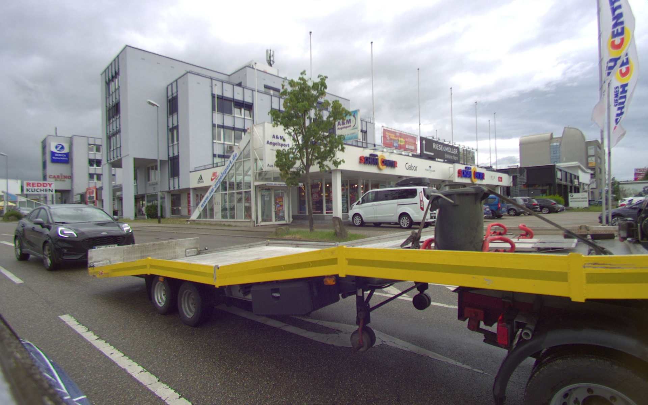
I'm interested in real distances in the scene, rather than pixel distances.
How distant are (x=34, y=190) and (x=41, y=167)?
3157 centimetres

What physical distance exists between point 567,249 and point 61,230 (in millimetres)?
9345

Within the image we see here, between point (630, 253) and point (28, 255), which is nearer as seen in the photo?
point (630, 253)

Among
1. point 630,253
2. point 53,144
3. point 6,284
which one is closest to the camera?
point 630,253

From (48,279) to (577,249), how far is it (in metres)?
8.69

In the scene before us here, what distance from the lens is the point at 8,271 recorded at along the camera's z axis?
7.75m

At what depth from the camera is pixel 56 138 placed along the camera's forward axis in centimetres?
7011

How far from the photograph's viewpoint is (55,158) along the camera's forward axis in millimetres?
69479

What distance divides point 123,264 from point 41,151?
301 ft

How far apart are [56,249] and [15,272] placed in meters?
1.13

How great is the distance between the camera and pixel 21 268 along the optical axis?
8.19 meters

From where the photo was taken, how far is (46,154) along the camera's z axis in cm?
6994

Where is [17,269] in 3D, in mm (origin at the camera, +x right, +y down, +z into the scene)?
(-7139, 1568, 7966)

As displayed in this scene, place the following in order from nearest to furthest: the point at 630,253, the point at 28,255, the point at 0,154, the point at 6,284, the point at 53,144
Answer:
the point at 630,253 < the point at 6,284 < the point at 28,255 < the point at 0,154 < the point at 53,144

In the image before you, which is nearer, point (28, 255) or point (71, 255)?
point (71, 255)

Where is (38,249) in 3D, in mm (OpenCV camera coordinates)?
(-6843, 1137, 8206)

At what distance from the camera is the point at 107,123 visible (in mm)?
38287

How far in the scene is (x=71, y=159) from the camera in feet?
235

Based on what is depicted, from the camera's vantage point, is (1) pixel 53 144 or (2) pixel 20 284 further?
(1) pixel 53 144

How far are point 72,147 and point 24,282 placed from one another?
79.2 meters

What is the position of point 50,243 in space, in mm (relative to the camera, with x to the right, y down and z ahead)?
(-5990, 909, 7523)

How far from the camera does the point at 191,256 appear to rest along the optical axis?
7.41 m

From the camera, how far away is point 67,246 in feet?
24.5
